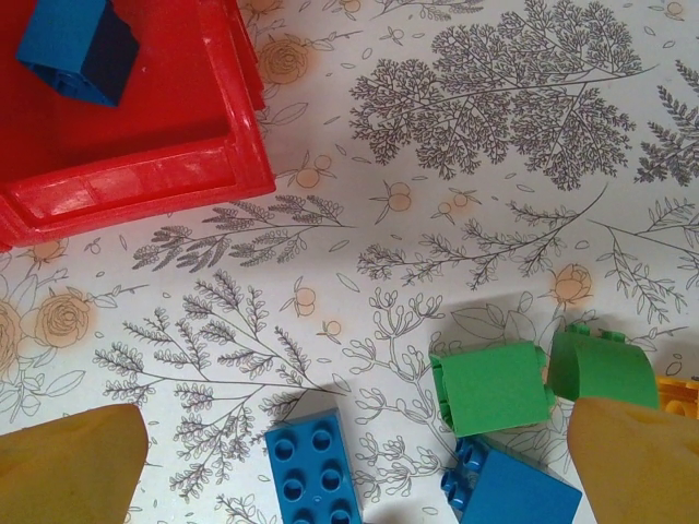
Rotating the image by a half turn, which half holds the green lego at (492, 390), left or right?
Answer:
left
If this photo were mirrored left-to-right, would the blue block at (311, 472) appear on the right or left of the blue lego at (79, 46)?
Answer:
left
To drag the blue lego at (79, 46) toward the centre of the photo, which way should it be pulled, right or left?
Answer:
right
If the arm carries something sideways from the blue block at (311, 472) to the green lego at (492, 390), which direction does it move across the picture, left or right?
Answer:
right
